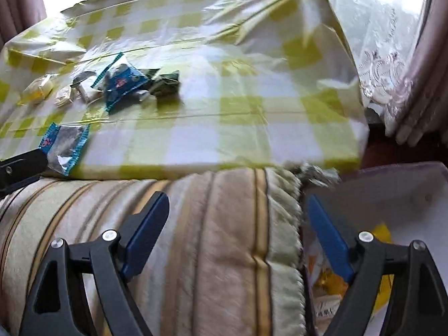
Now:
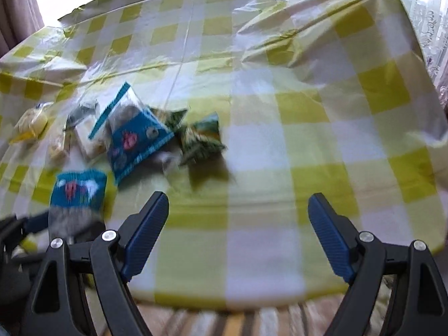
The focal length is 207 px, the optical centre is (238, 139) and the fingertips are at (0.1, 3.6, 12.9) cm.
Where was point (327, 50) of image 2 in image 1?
[263, 31]
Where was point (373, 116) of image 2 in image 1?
[291, 71]
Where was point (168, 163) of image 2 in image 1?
[143, 95]
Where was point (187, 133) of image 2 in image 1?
[157, 77]
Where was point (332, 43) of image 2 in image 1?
[267, 26]
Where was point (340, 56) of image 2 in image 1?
[272, 34]
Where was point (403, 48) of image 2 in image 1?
[316, 22]
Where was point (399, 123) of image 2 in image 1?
[312, 75]
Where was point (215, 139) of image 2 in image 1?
[175, 79]
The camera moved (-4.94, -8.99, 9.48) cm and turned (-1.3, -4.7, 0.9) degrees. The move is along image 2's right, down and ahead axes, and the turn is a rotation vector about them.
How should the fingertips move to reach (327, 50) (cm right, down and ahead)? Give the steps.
In image 1: (263, 31)
Lens distortion: too large to triangulate
Depth ≈ 24.1 cm
Right of the camera ≈ 11.9 cm
Down from the camera ≈ -12.0 cm
From the fingertips = (right, down, depth) − fingertips = (11.9, -12.0, 24.1) − (0.1, 3.6, 12.9) = (11.8, -15.6, 11.2) cm
Would the fingertips close on that exact spot? no
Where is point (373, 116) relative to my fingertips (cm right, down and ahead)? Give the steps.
In image 1: (291, 71)
Lens distortion: too large to triangulate
Depth ≈ 20.4 cm
Right of the camera ≈ 15.7 cm
Down from the camera ≈ -2.6 cm
From the fingertips = (right, down, depth) − fingertips = (15.7, -2.6, 20.4) − (0.1, 3.6, 12.9) = (15.6, -6.2, 7.5) cm
Would the fingertips close on that exact spot? no
